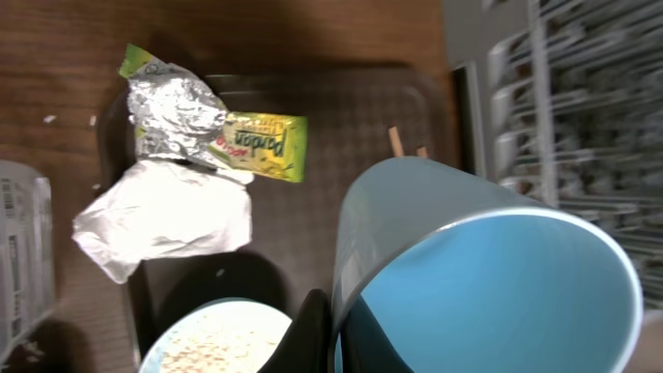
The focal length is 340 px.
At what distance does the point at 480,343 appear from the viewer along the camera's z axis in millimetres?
118

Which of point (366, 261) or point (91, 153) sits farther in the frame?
point (91, 153)

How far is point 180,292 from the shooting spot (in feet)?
0.861

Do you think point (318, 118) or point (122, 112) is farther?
point (318, 118)

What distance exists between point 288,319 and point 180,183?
0.125m

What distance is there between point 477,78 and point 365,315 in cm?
30.6

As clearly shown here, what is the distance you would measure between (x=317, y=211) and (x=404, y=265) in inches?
5.93

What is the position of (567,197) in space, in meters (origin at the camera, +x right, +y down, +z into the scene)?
(0.280, 0.013, 0.400)

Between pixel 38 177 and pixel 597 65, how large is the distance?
0.558 metres

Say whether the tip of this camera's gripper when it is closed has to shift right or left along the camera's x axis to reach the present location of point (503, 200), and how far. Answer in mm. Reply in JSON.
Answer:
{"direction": "right", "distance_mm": 45}

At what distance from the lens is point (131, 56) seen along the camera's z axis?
204 mm

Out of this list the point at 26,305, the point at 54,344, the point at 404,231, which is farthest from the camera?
the point at 54,344

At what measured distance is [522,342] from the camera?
0.107 metres

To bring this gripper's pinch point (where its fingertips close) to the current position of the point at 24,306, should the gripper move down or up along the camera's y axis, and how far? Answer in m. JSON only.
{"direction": "down", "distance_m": 0.036}

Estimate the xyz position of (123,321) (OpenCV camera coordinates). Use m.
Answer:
(-0.159, 0.102, 0.251)

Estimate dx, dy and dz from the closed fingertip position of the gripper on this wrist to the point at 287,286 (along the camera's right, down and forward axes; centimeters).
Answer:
(-4.0, 5.3, 19.7)

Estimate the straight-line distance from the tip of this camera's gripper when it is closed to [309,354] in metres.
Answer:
0.036

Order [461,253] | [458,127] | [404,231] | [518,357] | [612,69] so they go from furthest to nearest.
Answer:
1. [612,69]
2. [458,127]
3. [461,253]
4. [518,357]
5. [404,231]

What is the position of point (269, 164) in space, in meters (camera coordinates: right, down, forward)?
(-0.053, -0.018, 0.278)

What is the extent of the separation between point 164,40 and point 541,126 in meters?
0.306

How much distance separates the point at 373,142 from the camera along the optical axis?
0.320 meters

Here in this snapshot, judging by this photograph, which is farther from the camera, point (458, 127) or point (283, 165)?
point (458, 127)

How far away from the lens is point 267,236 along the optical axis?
0.286m

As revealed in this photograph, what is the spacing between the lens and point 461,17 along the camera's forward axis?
0.330 meters

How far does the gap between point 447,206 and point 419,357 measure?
0.067 meters

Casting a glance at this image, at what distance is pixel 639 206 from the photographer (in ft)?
1.434

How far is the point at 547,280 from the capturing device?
0.336 feet
